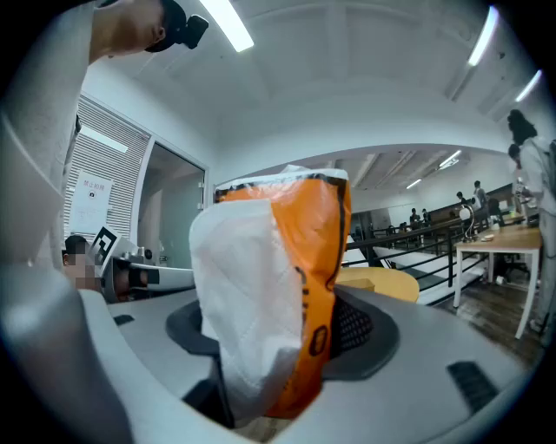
- pixel of the packet: (269,285)
